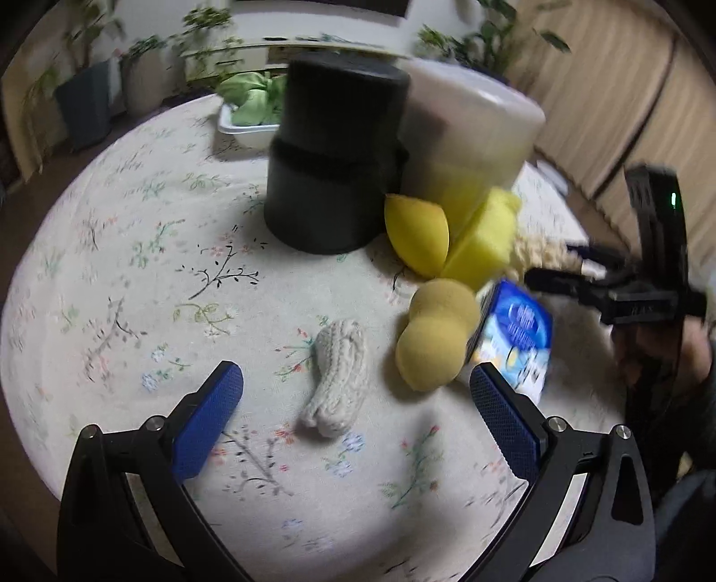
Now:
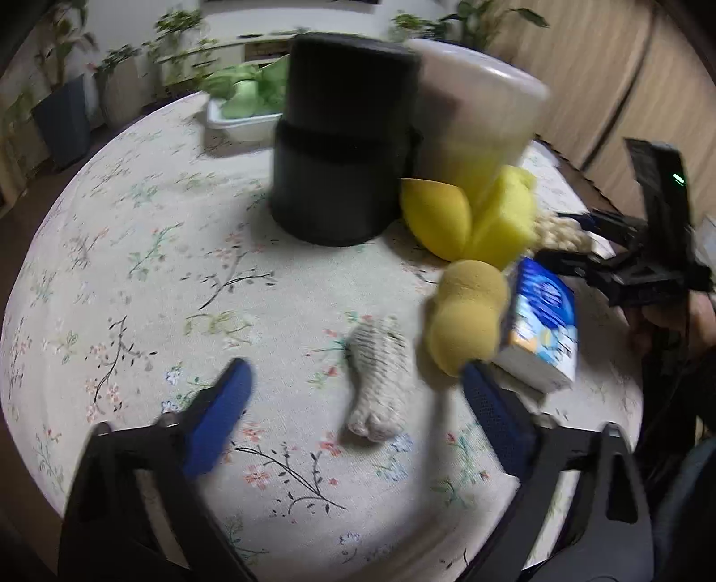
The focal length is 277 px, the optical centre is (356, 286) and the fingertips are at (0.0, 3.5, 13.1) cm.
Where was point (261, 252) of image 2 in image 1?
[250, 253]
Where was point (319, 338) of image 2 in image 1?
[290, 336]
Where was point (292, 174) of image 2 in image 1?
[283, 186]
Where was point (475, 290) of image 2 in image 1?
[446, 308]
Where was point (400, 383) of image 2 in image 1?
[350, 383]
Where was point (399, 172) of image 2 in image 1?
[384, 189]
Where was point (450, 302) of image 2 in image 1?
[421, 317]
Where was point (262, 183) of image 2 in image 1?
[260, 189]
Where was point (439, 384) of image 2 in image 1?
[401, 394]
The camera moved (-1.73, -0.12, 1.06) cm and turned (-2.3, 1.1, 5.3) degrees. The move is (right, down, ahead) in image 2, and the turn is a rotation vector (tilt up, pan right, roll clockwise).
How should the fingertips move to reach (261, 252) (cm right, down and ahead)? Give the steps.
Same point in image 1: (250, 253)
Lens distortion: too large to triangulate
Estimated depth: about 15.4 cm
Right of the camera: about -5.5 cm
Down from the camera: about -2.0 cm
Offset = (right, down, depth) - fingertips = (-5.5, -2.0, 15.4) - (0.0, 3.5, 13.1) = (-5.5, -5.5, 2.3) cm
Between the fingers? no
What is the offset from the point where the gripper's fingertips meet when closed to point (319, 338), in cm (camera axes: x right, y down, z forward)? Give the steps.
Same point in image 1: (290, 336)
Lens distortion: small
Corrected for the turn = (290, 336) rotated by (2.3, -1.1, -5.3) degrees = (289, 331)
Shift in x = 289 - 319 = -30 px
Pixels from centre = 289 - 356 = -67 px
Depth = (focal length * move right - pixels from centre * move ahead) / shift = (277 * (-1.73) - (-67) * 1.06) / (-30) = (-479.21 - (-71.02)) / (-30) = -408.19 / (-30) = 13.6 cm
Right of the camera = (x - centre x) * depth / focal length = (319 - 356) * 13.6 / 277 = -1.8 cm
Down from the camera = (y - centre y) * depth / focal length = (338 - 286) * 13.6 / 277 = 2.6 cm
Offset = (right, down, depth) - fingertips = (-1.8, 2.6, 13.6) - (0.0, 3.5, 13.1) = (-1.8, -0.9, 0.5) cm
Between the fingers? maybe
